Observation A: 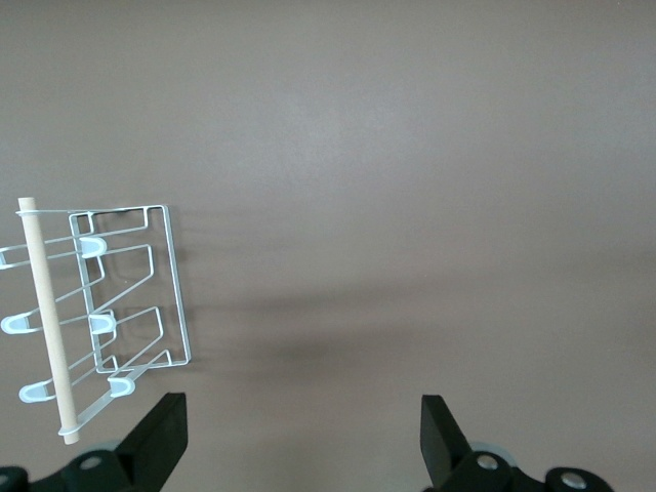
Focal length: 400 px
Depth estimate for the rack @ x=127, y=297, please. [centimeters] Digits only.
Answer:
56.0
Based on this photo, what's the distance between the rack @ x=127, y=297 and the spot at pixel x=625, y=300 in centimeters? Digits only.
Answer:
71.2
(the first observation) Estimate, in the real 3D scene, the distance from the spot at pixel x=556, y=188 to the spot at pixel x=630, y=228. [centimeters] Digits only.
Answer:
12.3
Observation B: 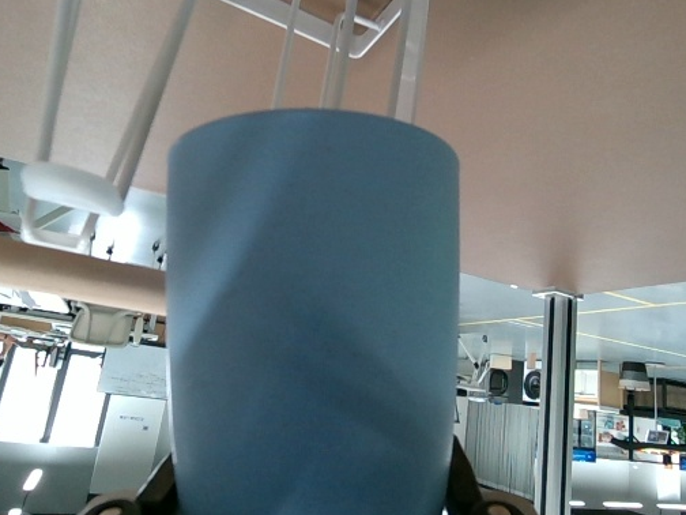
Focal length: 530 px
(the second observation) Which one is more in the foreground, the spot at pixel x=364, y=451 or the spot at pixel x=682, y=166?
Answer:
spot at pixel x=364, y=451
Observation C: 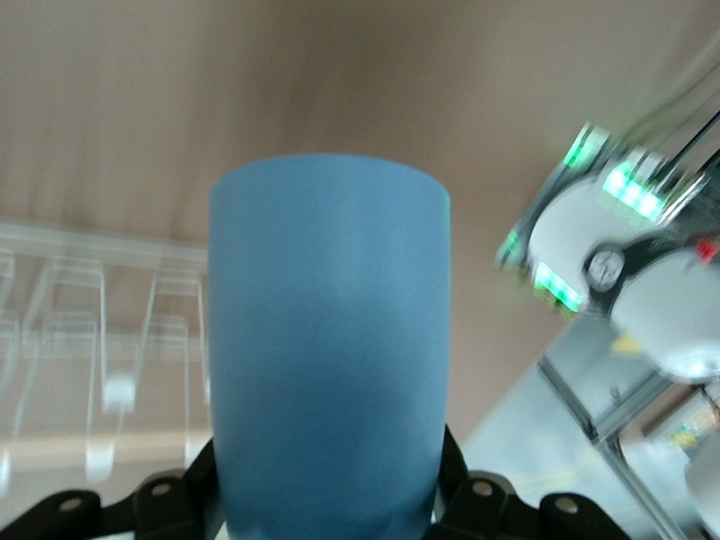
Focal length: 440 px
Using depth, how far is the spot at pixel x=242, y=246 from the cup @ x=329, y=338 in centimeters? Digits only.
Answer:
3.0
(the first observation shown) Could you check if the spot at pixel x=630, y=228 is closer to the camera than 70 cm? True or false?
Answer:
True.
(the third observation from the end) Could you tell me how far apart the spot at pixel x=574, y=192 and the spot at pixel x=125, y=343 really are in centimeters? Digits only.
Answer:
66.8
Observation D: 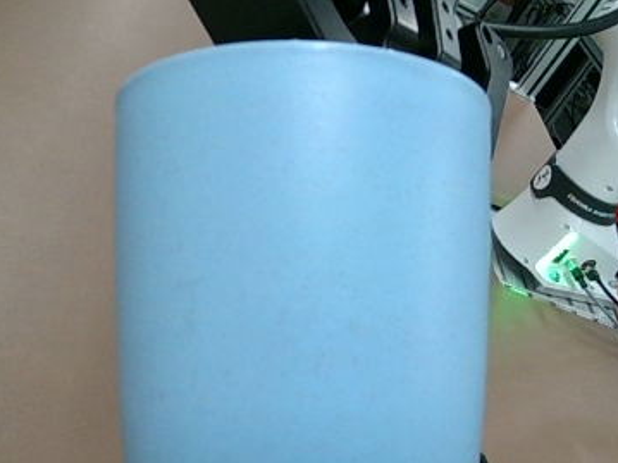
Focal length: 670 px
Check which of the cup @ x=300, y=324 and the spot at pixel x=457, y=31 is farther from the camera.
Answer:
spot at pixel x=457, y=31
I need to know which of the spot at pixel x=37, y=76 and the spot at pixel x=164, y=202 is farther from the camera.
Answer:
spot at pixel x=37, y=76
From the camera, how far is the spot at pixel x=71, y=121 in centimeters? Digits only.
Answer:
77.1
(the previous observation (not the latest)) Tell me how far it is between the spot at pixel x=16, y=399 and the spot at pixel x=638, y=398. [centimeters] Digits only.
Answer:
134.7
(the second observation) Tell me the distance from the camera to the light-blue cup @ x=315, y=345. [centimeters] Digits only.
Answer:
9.9
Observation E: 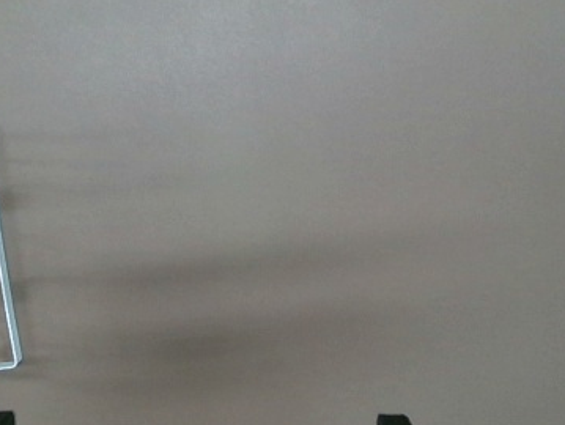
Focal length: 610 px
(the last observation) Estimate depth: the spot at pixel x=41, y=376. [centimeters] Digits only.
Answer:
56.5
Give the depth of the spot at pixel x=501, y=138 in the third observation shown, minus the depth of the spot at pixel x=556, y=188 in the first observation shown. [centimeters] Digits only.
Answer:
-7.6
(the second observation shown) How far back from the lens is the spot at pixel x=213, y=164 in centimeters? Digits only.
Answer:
10.4
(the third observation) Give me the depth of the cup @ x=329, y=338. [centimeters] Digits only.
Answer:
9.8
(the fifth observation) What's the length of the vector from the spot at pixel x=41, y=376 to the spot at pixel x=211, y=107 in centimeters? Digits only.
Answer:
30.0
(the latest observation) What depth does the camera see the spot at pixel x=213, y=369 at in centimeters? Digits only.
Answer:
57.6
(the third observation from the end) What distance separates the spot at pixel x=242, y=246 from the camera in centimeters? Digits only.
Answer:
10.3
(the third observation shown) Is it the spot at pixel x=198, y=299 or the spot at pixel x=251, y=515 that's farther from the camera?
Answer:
spot at pixel x=198, y=299
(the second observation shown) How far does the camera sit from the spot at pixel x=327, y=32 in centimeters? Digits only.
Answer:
28.0
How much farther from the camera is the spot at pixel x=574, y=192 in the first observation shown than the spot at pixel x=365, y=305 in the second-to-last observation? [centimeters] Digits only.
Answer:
44.0
